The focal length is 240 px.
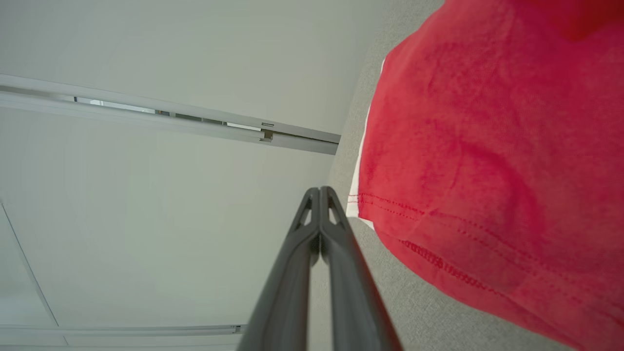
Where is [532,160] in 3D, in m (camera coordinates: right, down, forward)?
(0.083, -0.005, 0.090)

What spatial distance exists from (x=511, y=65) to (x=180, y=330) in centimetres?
142.2

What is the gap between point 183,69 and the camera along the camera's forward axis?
0.588 m

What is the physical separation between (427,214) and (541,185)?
44 mm

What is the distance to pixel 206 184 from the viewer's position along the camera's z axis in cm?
74.6

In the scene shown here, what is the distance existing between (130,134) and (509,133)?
761 millimetres

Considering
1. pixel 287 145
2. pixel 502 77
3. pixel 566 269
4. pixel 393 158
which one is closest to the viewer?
pixel 566 269

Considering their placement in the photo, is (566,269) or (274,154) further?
(274,154)

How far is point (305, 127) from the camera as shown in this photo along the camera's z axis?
734 millimetres

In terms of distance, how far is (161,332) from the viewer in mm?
1049

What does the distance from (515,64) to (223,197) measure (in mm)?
787

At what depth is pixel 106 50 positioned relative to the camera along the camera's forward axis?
0.522 m

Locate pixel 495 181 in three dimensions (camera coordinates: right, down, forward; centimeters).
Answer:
(7.6, 0.3, 9.9)

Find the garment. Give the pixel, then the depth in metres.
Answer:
(487, 161), 0.102 metres

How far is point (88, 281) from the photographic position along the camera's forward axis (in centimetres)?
81.7

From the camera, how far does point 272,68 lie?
0.631 m

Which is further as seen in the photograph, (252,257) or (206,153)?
(252,257)

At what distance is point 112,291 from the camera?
0.869 metres
